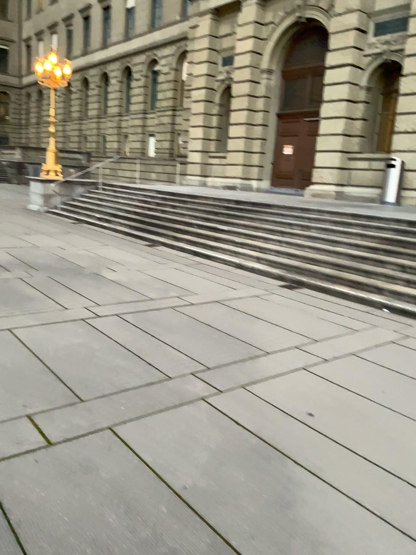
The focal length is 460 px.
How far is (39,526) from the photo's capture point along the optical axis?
203 centimetres

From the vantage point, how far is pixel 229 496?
235 cm

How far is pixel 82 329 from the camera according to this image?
461cm

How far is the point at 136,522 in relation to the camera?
2.11 meters

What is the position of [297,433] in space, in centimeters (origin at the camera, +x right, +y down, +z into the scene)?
(59, 106, 302)

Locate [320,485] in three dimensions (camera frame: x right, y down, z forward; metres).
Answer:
(0.62, 1.16, 2.50)

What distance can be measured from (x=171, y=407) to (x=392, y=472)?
145 centimetres

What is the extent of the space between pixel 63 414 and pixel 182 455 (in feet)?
2.87

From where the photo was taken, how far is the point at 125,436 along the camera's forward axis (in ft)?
9.22

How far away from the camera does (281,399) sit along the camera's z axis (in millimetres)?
3502

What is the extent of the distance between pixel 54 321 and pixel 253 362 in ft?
6.91

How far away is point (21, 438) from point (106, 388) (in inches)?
31.5

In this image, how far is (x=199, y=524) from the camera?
213 cm

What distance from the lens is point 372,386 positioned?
3.89 meters

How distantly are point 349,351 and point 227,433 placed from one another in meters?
2.20

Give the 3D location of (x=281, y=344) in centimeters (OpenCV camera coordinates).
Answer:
(76, 75, 472)

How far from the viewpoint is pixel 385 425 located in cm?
325
